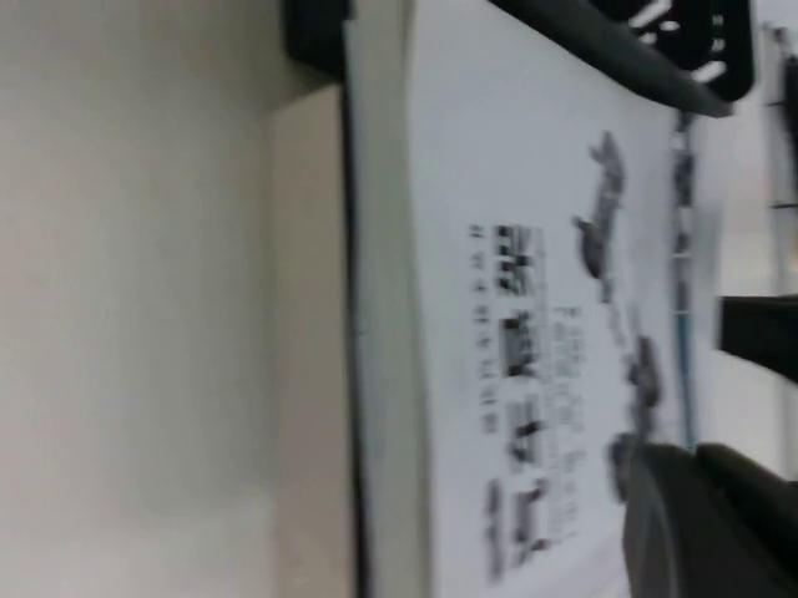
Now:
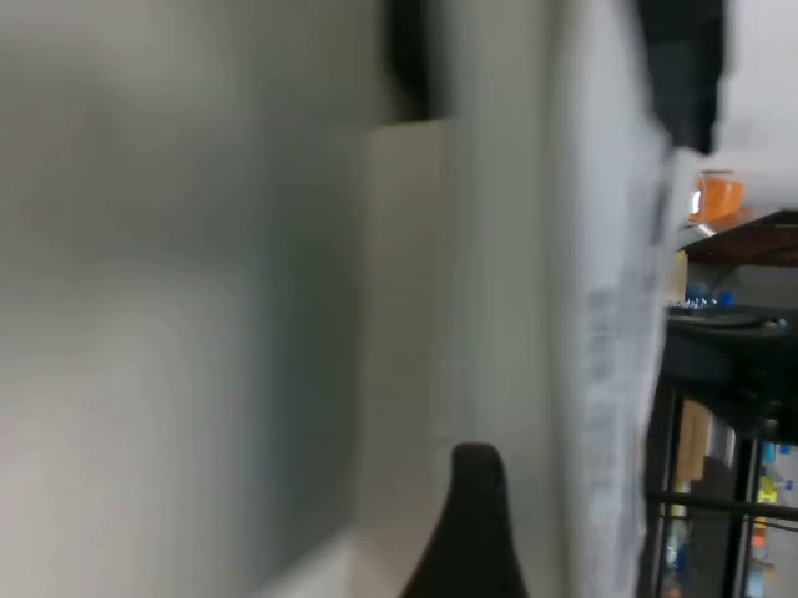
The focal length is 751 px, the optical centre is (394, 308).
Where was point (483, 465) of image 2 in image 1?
on the gripper
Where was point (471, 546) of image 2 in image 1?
on the gripper
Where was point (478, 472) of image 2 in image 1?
on the gripper
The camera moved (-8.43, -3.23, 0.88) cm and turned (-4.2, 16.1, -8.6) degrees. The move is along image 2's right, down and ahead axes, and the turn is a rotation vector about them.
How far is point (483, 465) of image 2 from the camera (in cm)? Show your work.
In image 1: it moves with the camera, so can't triangulate
Depth ≈ 10.1 cm
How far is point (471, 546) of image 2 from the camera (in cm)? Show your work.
In image 1: it moves with the camera, so can't triangulate
Depth ≈ 8.0 cm
